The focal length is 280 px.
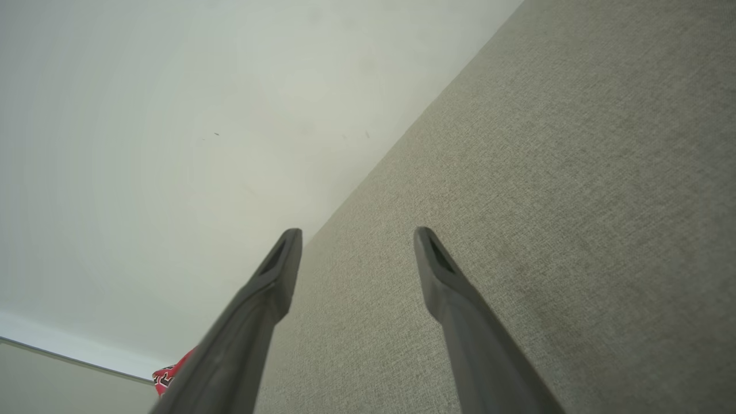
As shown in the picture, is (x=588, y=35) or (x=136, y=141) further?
(x=136, y=141)

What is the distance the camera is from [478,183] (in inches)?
8.19

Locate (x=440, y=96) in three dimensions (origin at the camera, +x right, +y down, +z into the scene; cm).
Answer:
(9.5, -14.1, 36.2)

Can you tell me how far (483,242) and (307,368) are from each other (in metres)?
0.206

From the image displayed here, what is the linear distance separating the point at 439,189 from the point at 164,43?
0.516 meters

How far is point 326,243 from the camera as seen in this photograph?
394mm

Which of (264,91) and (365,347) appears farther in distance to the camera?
(264,91)

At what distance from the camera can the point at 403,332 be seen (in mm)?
195

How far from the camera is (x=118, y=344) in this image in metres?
0.892

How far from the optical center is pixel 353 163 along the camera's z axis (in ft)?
1.899

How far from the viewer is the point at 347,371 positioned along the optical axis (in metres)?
0.222

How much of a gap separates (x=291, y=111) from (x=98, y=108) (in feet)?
1.184

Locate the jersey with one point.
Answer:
(169,374)

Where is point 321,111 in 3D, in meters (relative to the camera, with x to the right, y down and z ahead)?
(-0.085, -0.175, 0.518)

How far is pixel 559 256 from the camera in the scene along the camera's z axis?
140 mm

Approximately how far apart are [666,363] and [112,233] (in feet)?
3.012

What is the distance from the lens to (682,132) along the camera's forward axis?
11.9 centimetres

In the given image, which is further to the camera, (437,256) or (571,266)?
(571,266)
